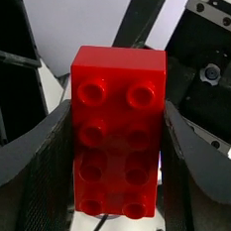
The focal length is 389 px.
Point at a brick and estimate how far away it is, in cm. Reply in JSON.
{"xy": [119, 129], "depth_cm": 13.4}
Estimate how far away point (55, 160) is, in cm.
10.6
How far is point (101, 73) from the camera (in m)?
0.127
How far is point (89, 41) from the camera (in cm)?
81.6
